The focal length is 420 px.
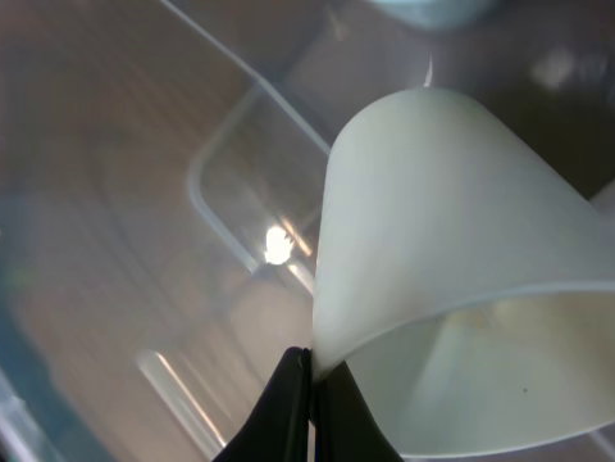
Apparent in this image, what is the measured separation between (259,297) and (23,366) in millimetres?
207

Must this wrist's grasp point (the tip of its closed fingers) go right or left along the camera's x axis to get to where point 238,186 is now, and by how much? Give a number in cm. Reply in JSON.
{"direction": "left", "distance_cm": 3.7}

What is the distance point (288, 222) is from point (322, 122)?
0.174 ft

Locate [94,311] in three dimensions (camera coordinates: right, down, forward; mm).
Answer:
(-140, 52, 271)

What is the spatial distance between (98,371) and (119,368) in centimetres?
2.0

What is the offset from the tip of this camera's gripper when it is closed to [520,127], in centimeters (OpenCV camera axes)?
(8.9, -7.8, 7.8)

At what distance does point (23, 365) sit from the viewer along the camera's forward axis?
30.2 cm

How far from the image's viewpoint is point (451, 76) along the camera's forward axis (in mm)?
180

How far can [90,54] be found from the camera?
0.815ft

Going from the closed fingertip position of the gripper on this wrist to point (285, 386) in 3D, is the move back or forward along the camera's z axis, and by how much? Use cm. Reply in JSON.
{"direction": "back", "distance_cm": 1.8}

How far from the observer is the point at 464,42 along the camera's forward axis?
17.6cm

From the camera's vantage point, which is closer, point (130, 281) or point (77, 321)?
point (130, 281)

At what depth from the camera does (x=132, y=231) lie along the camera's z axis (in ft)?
0.827

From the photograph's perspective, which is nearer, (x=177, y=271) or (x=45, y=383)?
(x=177, y=271)

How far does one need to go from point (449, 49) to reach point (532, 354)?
12.8 centimetres

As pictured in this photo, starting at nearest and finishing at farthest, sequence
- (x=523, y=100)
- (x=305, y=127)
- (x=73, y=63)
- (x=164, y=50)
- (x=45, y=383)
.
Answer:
(x=523, y=100) → (x=305, y=127) → (x=164, y=50) → (x=73, y=63) → (x=45, y=383)

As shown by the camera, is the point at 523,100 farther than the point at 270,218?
No

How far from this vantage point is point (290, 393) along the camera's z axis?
0.075 metres

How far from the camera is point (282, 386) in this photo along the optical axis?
77 millimetres

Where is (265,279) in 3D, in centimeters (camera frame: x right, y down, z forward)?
(-2.2, 2.6, 22.4)

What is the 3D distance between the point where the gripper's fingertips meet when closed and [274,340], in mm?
135

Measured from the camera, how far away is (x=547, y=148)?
0.559ft

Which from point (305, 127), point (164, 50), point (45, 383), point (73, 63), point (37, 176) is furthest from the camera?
point (45, 383)

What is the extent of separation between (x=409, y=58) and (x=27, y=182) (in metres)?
0.257

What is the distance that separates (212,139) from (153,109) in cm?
4.3

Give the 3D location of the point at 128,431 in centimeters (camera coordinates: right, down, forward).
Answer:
(-11.8, 13.2, 27.3)

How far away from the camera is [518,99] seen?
0.564 feet
